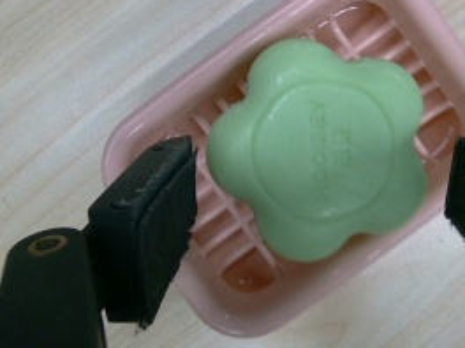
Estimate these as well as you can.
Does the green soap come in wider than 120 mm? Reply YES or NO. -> NO.
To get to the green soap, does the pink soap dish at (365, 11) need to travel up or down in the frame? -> down
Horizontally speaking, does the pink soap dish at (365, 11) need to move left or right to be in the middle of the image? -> left
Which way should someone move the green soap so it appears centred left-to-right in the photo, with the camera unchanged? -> left
